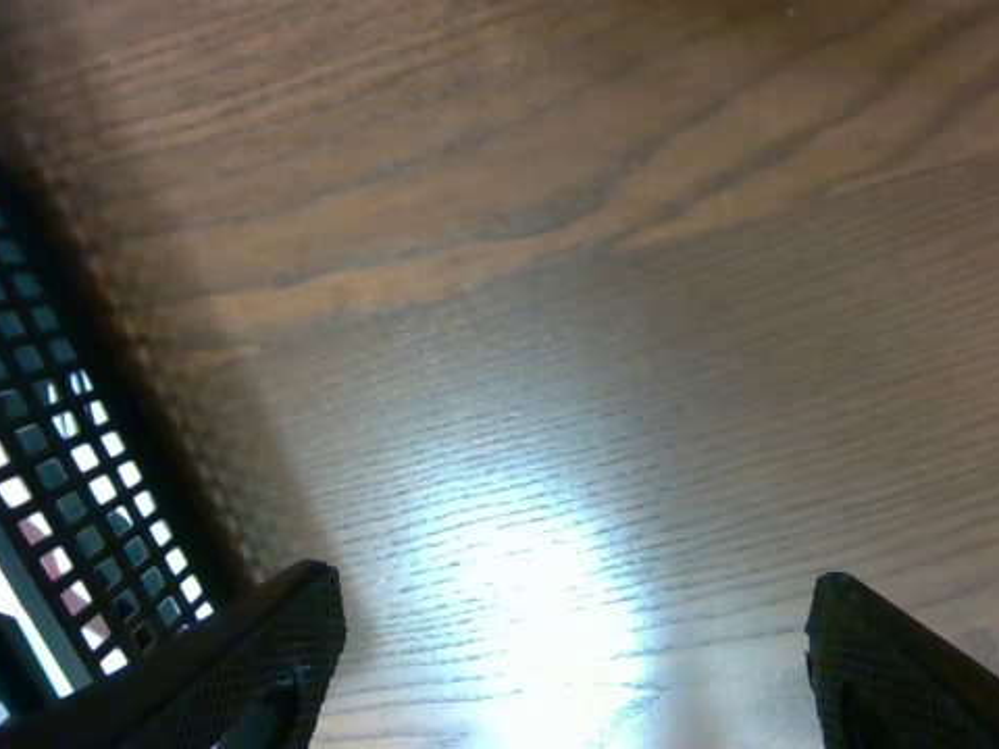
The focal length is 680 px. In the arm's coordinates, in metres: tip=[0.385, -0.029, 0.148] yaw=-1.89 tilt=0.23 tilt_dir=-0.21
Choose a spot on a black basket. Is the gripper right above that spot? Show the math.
Black basket: pixel (32, 425)
Going straight down, the gripper lands at: (584, 382)
Error right in the image ≈ -0.174 m
Error up in the image ≈ -0.006 m
Image right, in the arm's axes = (cos(yaw), sin(yaw)) = (cos(-1.89), sin(-1.89)) = (-0.314, -0.949)
Image up, in the arm's axes = (-sin(yaw), cos(yaw)) = (0.949, -0.314)
Move = error right * image right + error up * image up = -0.174 * (-0.314, -0.949) + (-0.006) * (0.949, -0.314) = (0.049, 0.167) m
Goal = tip + move = (0.385, -0.029) + (0.049, 0.167) = (0.434, 0.138) m
Distance to move = sqrt(0.049^2 + 0.167^2) = 0.174 m
Lined up (within 0.02 m)? 0.174 >= 0.02, so no
